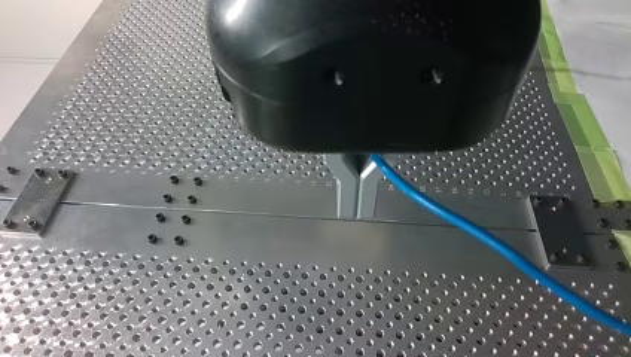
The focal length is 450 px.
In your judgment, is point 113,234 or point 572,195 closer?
point 113,234

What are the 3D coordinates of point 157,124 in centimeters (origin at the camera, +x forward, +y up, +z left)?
(64.9, 9.8, 23.4)

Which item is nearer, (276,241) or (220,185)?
(276,241)

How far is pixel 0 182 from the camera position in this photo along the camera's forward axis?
57.6 centimetres

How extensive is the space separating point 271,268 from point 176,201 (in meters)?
0.15

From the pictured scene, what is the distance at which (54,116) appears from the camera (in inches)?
25.88

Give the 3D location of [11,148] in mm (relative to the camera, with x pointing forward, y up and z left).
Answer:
(615, 60, 420)

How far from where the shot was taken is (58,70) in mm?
727

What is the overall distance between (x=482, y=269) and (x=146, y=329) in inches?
14.25

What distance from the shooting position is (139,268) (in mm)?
501

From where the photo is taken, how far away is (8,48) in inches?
66.22

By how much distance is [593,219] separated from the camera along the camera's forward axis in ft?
1.80

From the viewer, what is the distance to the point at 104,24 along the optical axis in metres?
0.82

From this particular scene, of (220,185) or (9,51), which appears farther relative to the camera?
(9,51)

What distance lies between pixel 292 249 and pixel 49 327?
25.7cm

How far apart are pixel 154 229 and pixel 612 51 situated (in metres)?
0.81

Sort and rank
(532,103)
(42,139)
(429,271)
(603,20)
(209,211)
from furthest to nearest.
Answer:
(603,20) → (532,103) → (42,139) → (209,211) → (429,271)

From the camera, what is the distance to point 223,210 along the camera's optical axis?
552mm

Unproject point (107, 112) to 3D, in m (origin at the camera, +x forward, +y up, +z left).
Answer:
(0.665, 0.118, 0.312)

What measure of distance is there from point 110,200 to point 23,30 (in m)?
1.49

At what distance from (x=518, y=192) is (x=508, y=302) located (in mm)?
160

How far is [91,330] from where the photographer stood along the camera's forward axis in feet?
1.49

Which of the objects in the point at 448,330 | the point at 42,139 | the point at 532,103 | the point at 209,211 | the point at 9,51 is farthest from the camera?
the point at 9,51
